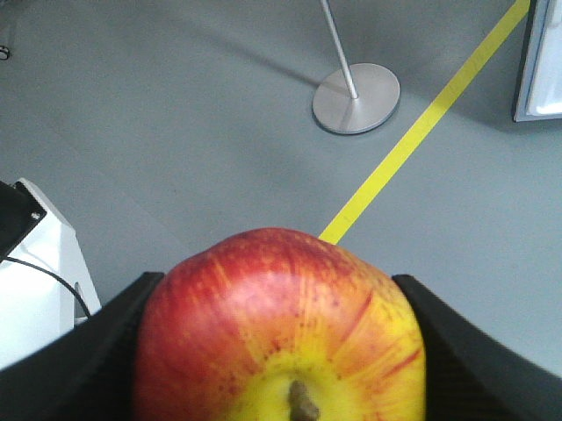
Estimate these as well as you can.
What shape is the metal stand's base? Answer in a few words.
A flat, round disc.
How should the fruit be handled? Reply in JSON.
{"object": "fruit", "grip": "gentle but secure, around its sides", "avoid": "squeezing hard or dropping it, which could bruise it"}
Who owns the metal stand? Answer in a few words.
Can't tell from the photo.
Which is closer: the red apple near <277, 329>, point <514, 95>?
The red apple near <277, 329>.
